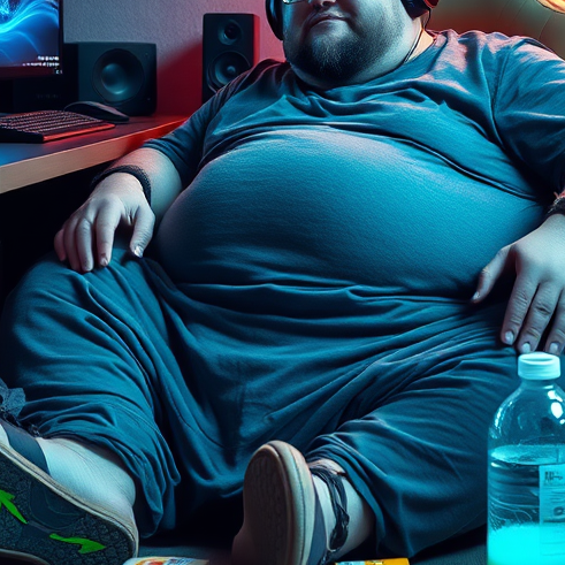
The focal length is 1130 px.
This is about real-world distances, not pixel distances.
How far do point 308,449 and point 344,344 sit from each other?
0.16 meters

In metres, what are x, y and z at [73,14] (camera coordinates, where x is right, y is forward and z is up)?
(-0.52, 2.78, 0.66)

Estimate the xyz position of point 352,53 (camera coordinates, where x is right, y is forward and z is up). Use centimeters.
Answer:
(11, 182, 37)

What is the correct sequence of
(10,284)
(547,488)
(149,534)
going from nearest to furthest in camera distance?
(547,488), (149,534), (10,284)

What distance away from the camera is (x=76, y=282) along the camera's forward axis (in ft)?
5.21

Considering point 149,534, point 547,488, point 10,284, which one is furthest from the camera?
point 10,284

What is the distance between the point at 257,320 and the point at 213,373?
0.10 m

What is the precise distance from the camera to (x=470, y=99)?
1.75m

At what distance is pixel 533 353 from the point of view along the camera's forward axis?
1263 mm

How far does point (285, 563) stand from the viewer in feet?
4.01

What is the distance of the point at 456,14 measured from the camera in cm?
210

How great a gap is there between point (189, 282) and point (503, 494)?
603mm

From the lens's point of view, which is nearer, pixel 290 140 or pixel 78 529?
pixel 78 529

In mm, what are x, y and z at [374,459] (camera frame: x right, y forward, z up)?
(109, 1351, -207)

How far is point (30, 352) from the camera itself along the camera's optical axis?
149 centimetres

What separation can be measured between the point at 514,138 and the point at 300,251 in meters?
0.39

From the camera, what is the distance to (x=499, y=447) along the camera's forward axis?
1.32m

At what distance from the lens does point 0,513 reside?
1.26 metres

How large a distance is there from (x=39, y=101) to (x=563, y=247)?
1418 millimetres

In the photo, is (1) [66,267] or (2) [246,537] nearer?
(2) [246,537]

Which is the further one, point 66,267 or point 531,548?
point 66,267

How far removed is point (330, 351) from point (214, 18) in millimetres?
1191

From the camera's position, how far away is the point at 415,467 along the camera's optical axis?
1.36 m
